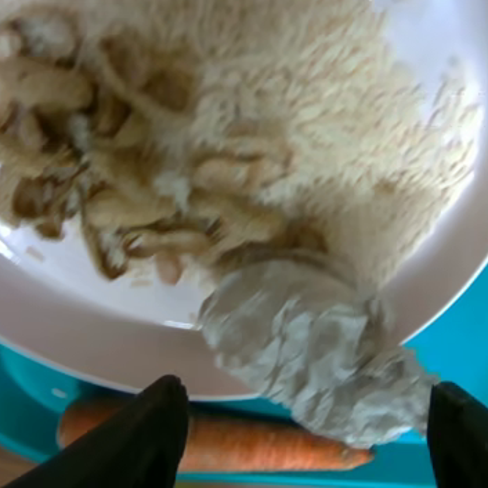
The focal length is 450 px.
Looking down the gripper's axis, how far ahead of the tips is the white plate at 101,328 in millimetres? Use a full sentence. The forward offset of the white plate at 101,328 from the gripper's fingertips along the gripper's pointing direction is 57 millimeters.
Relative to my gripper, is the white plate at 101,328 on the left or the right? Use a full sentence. The lateral correction needed for the white plate at 101,328 is to the left.
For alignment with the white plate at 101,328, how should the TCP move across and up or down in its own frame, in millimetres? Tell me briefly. The gripper should go 73 millimeters left and 25 millimeters down.
